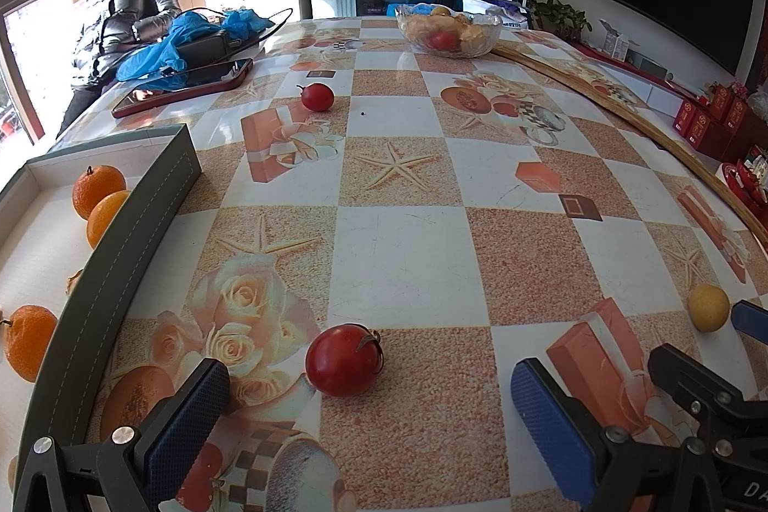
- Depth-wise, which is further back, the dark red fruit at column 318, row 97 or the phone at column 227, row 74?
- Of the dark red fruit at column 318, row 97 and the phone at column 227, row 74, the one sitting further away is the phone.
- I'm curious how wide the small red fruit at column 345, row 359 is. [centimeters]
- A gripper closing on the small red fruit at column 345, row 359 needs an opening of about 2.4 centimeters.
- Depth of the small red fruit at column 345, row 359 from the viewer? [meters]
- Along the camera's viewing axis, the small red fruit at column 345, row 359 is 0.098 meters out.
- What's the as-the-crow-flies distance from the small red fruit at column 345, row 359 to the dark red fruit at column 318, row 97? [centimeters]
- A string stretched from the small red fruit at column 345, row 359 to the dark red fruit at column 318, row 97 would measure 18.9 centimeters.
